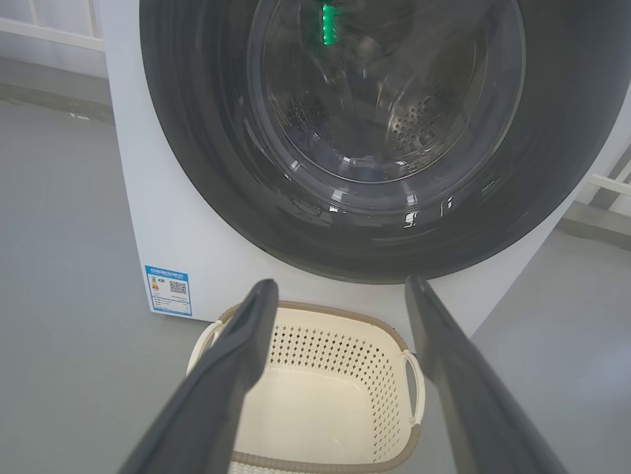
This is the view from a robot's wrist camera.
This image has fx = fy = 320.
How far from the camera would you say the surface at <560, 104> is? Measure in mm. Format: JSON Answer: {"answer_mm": 279}
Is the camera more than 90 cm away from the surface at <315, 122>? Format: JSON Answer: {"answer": false}
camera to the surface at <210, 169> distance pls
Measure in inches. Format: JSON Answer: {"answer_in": 14.3}
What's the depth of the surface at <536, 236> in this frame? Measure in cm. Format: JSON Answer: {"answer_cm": 41.2}
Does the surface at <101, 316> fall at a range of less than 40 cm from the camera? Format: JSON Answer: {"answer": false}
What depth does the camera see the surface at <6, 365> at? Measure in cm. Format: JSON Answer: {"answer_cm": 47.8}
